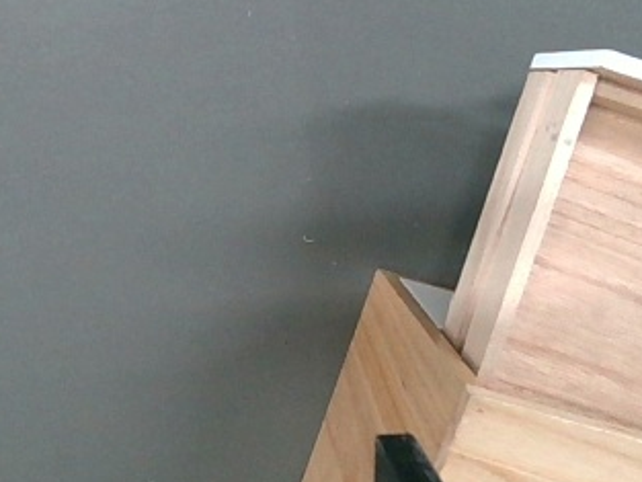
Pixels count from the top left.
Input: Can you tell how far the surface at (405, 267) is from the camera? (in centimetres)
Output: 60.7
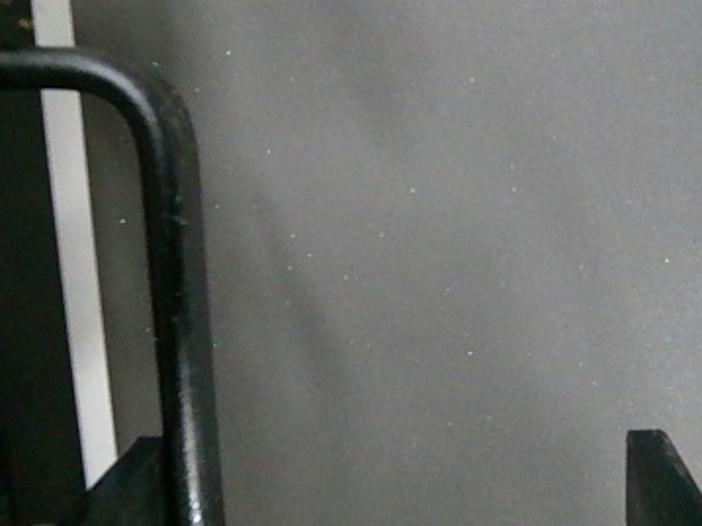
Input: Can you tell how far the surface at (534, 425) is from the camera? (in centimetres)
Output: 29.9
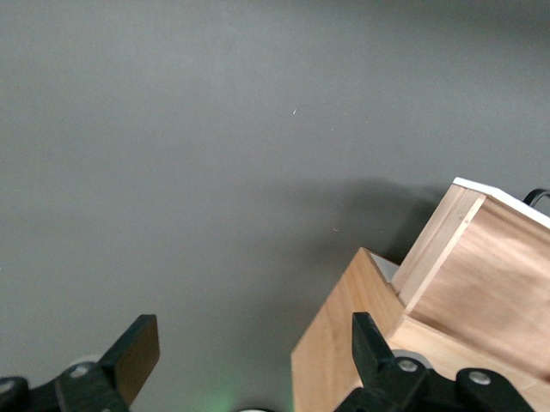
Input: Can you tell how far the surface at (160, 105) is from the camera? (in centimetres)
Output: 51.2
